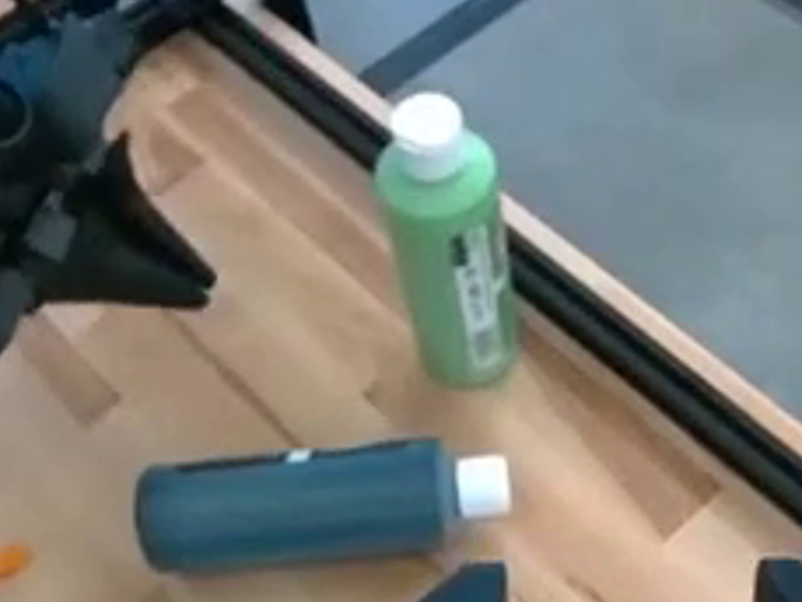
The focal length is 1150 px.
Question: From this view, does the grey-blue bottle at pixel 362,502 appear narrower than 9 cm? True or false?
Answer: true

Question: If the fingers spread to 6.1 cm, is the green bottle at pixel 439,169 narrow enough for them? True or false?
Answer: true

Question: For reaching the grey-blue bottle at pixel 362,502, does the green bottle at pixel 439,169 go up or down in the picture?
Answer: down

